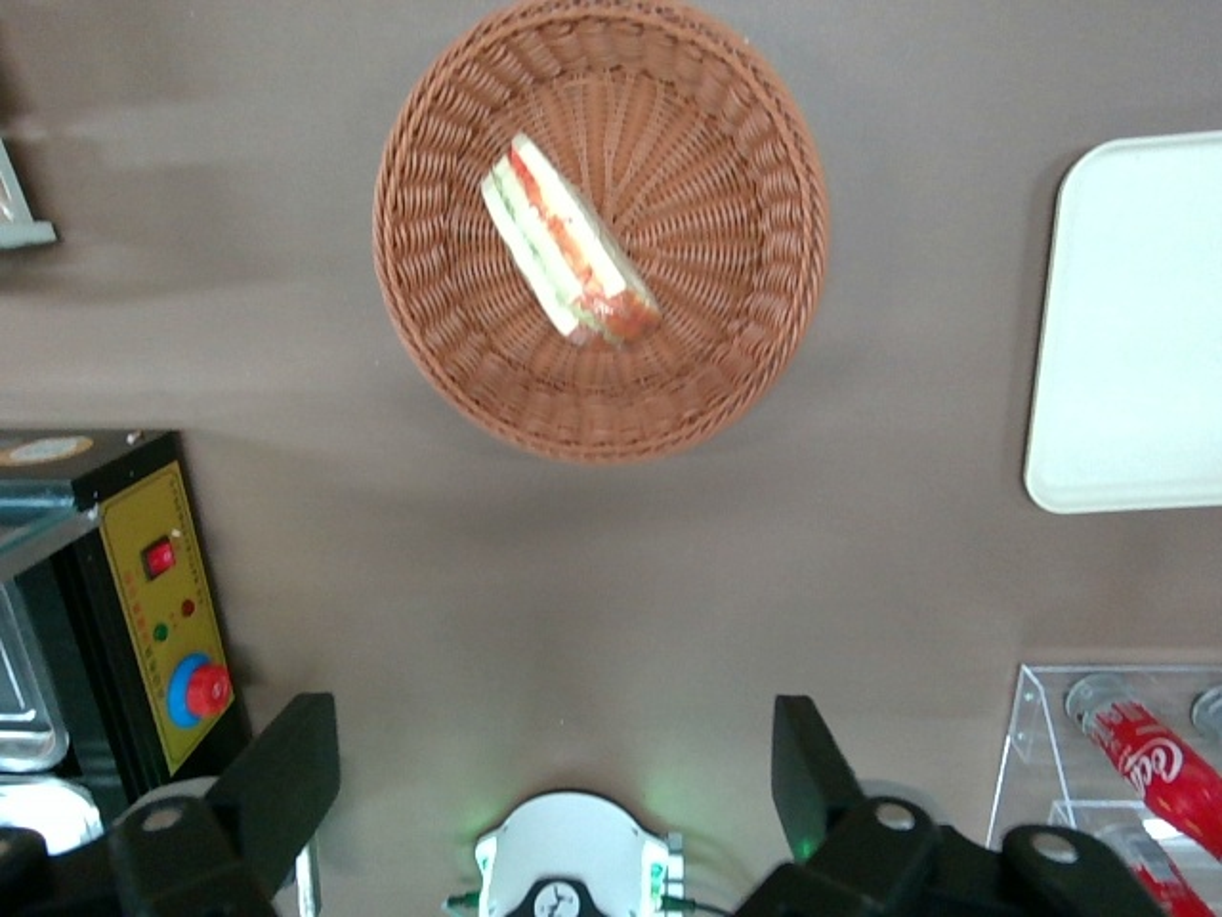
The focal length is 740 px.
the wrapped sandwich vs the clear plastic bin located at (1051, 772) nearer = The wrapped sandwich.
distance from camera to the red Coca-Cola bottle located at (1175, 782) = 53.9 centimeters.
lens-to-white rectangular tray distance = 54.8 centimeters.
